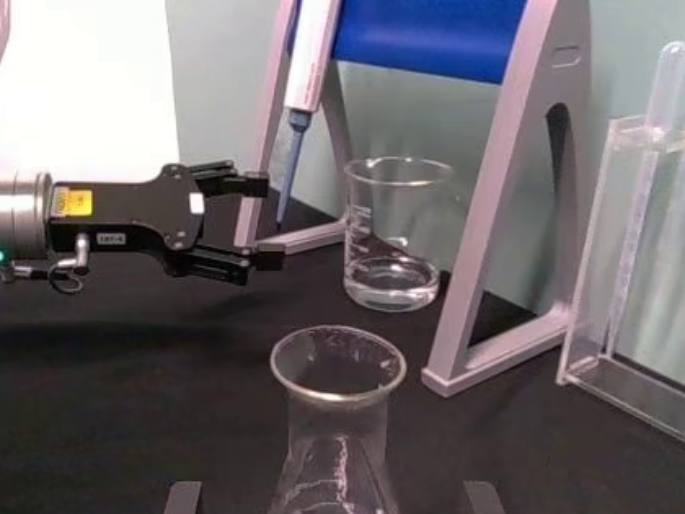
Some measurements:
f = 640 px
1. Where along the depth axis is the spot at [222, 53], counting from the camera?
Depth: 90.4 centimeters.
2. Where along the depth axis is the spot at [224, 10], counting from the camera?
Depth: 87.0 centimeters.
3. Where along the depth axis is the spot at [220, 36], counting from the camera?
Depth: 89.6 centimeters.
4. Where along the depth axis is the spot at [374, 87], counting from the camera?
Depth: 67.9 centimeters.
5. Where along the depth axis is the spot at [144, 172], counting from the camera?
Depth: 108.5 centimeters.
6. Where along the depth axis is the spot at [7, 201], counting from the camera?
Depth: 37.2 centimeters.
